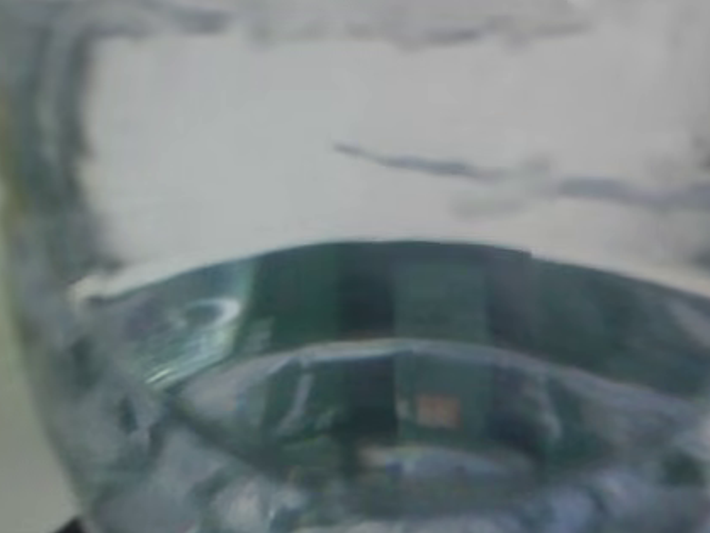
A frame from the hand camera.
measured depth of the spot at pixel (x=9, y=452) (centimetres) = 18
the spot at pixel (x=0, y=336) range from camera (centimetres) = 20
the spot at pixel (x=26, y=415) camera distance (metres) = 0.19
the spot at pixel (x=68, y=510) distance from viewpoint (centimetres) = 17
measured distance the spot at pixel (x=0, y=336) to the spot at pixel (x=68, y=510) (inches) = 2
